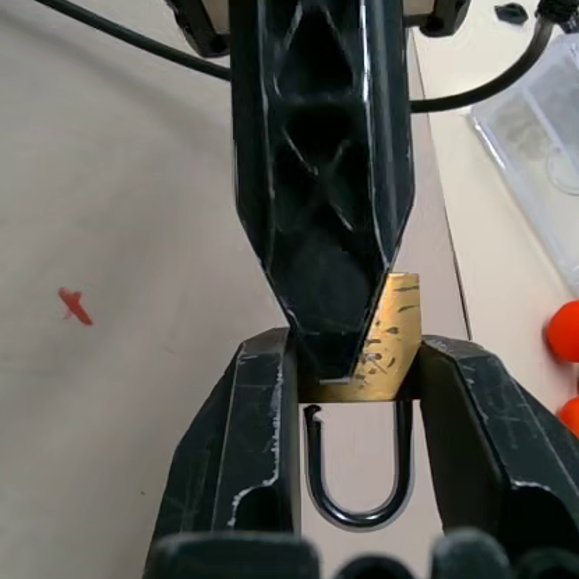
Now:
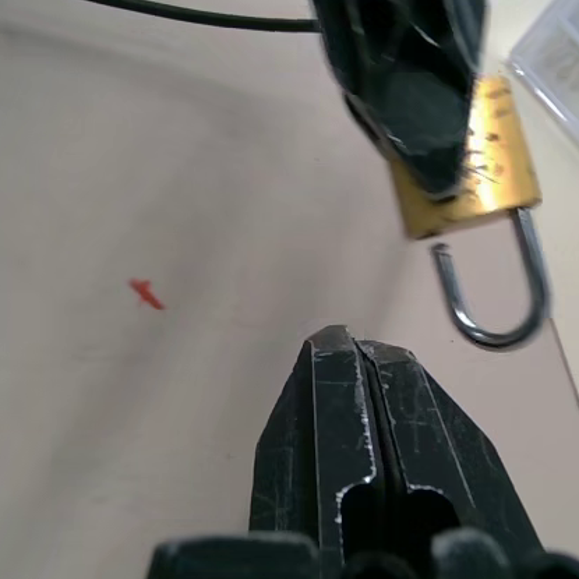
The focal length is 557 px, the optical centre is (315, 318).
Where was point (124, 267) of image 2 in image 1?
[53, 274]
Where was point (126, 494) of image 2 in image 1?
[20, 527]
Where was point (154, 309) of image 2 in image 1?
[81, 323]
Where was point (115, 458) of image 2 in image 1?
[13, 486]
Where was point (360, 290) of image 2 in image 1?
hidden
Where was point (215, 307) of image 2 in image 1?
[146, 329]
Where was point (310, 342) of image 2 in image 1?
on the gripper
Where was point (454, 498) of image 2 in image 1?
on the gripper
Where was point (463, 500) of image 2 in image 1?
on the gripper
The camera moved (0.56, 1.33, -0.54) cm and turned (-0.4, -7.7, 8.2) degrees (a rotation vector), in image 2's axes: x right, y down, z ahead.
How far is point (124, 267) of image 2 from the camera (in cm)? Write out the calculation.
Same point in image 1: (53, 274)
Lens distortion: small
Without the rotation = (53, 274) rotated by (0.4, 7.7, -8.2) degrees = (136, 303)
Parallax in y = 303 - 267 = 36 px
Pixels from centre = 303 - 318 = -15 px
Depth = (focal length × move down - pixels from centre × move ahead) / parallax = (557 × 1.33 - (-15) × (-0.54)) / 36 = (740.81 - 8.1) / 36 = 732.71 / 36 = 20.4 cm
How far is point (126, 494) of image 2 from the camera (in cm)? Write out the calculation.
Same point in image 1: (20, 527)
Lens distortion: small
Without the rotation = (20, 527) rotated by (0.4, 7.7, -8.2) degrees = (140, 544)
Parallax in y = 544 - 494 = 50 px
Pixels from centre = 544 - 318 = 226 px
Depth = (focal length × move down - pixels from centre × move ahead) / parallax = (557 × 1.33 - 226 × (-0.54)) / 50 = (740.81 - (-122.04)) / 50 = 862.85 / 50 = 17.3 cm
